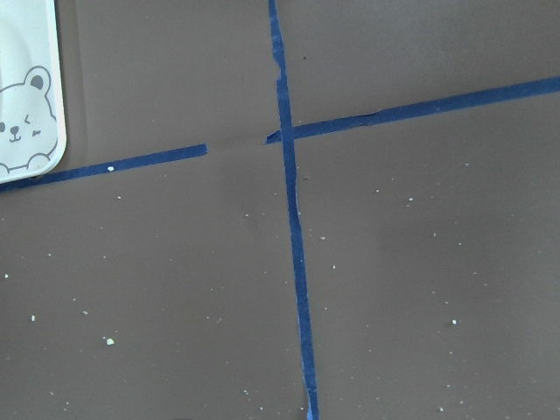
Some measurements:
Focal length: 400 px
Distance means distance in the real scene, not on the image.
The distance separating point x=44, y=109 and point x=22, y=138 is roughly 4.0 centimetres.
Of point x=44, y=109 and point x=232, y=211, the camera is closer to point x=232, y=211.
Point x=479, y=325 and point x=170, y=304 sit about 24.8 centimetres from each other.
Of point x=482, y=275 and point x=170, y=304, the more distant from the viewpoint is point x=170, y=304.
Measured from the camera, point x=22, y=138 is 41.2 centimetres away.
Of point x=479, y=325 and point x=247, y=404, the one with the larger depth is point x=247, y=404.
